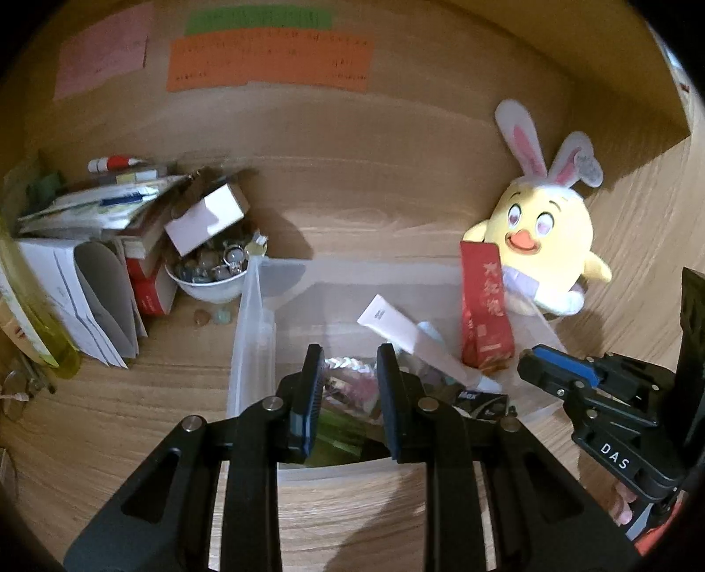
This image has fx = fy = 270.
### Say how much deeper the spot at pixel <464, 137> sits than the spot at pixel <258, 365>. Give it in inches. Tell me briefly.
Roughly 3.6 in.

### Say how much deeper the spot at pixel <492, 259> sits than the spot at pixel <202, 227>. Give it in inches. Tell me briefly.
Roughly 1.8 in.

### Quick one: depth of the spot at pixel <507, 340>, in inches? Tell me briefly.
About 9.2 in.

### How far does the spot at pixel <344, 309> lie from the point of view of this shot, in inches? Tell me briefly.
Somewhere near 10.1 in.

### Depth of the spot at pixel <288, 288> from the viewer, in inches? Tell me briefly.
Close to 9.0 in.

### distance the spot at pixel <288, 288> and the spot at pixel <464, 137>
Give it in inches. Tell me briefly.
Just about 10.7 in.

